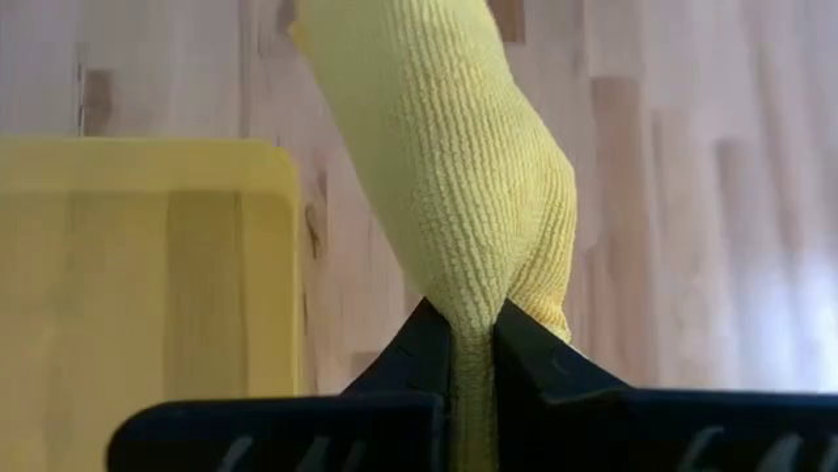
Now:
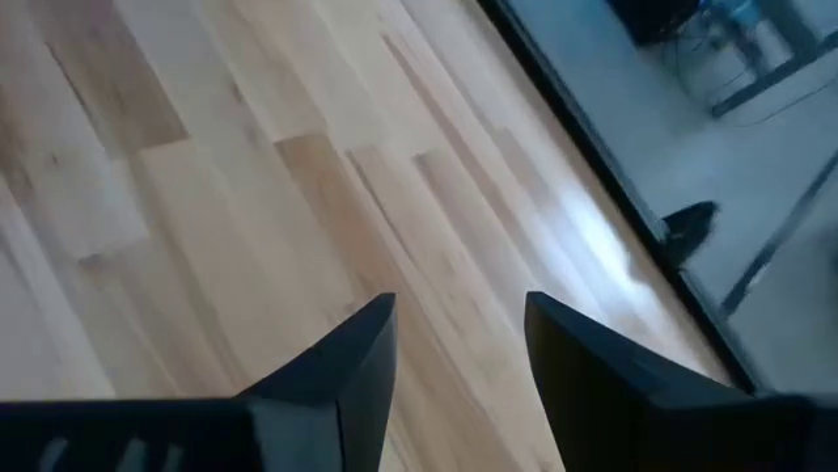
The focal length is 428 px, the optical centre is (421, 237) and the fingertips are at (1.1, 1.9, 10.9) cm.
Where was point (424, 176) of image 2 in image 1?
[717, 163]
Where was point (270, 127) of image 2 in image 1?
[593, 61]
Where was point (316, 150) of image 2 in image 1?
[624, 96]
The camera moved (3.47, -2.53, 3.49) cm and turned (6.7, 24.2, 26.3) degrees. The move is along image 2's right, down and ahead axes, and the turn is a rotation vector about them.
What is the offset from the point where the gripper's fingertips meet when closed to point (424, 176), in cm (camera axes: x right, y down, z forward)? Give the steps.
In image 1: (717, 163)
Lens distortion: small, but the parallax is too slight for a reliable depth
Depth ≈ 32.8 cm
Right of the camera = (x − centre x) × depth ÷ focal length = (424 − 421) × 32.8 ÷ 428 = 0.2 cm
Down from the camera = (y − centre y) × depth ÷ focal length = (176 − 237) × 32.8 ÷ 428 = -4.7 cm
From the fingertips = (right, down, depth) − fingertips = (0.2, -4.7, 32.8) − (1.1, 1.9, 10.9) = (-0.9, -6.6, 21.9) cm
Would the fingertips close on that exact spot? no
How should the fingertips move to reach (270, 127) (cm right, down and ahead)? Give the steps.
In image 1: (593, 61)
Lens distortion: small
Corrected for the turn = (593, 61) rotated by (-6.7, -24.2, -26.3) degrees = (331, 108)
Disparity in x = 331 − 270 = 61 px
Pixels from centre = 331 − 421 = -90 px
Depth = (focal length × move right − pixels from centre × move ahead) ÷ disparity = (428 × 3.47 − (-90) × 3.49) ÷ 61 = (1485.16 − (-314.1)) ÷ 61 = 1799.26 ÷ 61 = 29.5 cm
Right of the camera = (x − centre x) × depth ÷ focal length = (270 − 421) × 29.5 ÷ 428 = -10.4 cm
Down from the camera = (y − centre y) × depth ÷ focal length = (127 − 237) × 29.5 ÷ 428 = -7.6 cm
From the fingertips = (right, down, depth) − fingertips = (-10.4, -7.6, 29.5) − (1.1, 1.9, 10.9) = (-11.5, -9.5, 18.6) cm
Would the fingertips close on that exact spot? no
